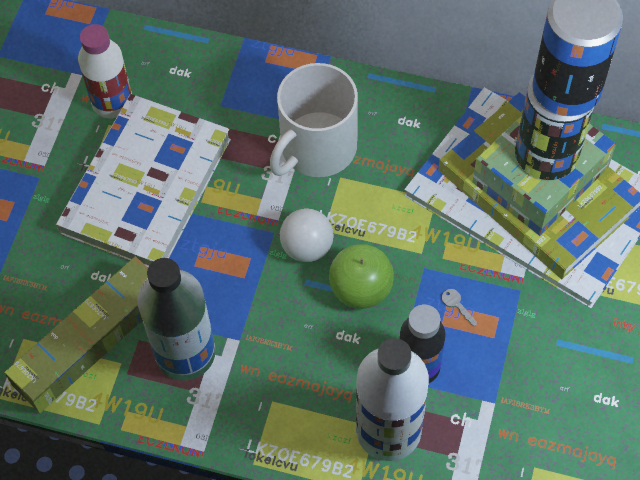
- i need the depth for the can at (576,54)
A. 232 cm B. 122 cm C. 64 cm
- B.
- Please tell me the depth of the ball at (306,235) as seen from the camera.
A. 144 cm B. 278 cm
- A.
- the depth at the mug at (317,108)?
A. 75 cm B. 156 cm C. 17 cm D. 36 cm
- B.
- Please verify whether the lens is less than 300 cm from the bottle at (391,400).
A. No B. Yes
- B.
